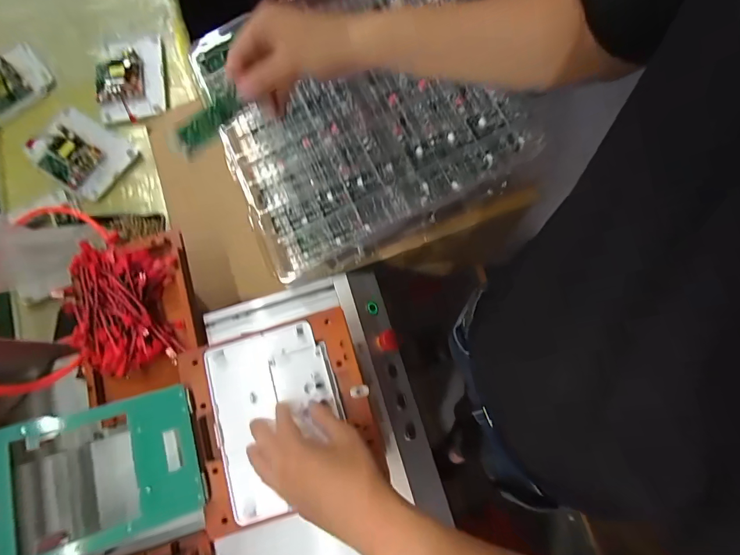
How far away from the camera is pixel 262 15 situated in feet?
1.131

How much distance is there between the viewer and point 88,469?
1.483 feet

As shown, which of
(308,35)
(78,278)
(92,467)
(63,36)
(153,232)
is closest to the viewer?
(308,35)

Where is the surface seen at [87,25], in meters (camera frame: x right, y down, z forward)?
(-0.621, -0.554, 0.827)

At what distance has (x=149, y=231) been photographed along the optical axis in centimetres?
65.3

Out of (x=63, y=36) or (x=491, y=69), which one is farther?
(x=63, y=36)

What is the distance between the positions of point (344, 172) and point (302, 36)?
0.582ft

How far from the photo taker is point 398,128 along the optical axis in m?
0.509

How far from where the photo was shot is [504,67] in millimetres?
392

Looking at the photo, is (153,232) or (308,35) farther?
(153,232)

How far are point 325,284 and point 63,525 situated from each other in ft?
1.303

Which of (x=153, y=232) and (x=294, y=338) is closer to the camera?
(x=294, y=338)

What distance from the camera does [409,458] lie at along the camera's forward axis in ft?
1.549

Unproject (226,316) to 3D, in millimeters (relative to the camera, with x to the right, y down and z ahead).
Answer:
(-195, 53, 511)

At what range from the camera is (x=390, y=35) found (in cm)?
35.9

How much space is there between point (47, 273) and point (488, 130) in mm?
705

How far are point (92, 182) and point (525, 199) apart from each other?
2.534 feet

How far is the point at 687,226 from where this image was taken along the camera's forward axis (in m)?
0.228

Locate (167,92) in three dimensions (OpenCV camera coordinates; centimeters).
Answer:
(-41.4, -38.0, 77.1)

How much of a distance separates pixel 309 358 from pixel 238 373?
83 millimetres

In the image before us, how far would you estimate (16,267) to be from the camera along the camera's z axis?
0.560 metres

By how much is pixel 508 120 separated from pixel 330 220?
27.0cm

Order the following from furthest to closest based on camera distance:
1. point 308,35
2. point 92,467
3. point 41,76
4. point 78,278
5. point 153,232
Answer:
1. point 41,76
2. point 153,232
3. point 78,278
4. point 92,467
5. point 308,35
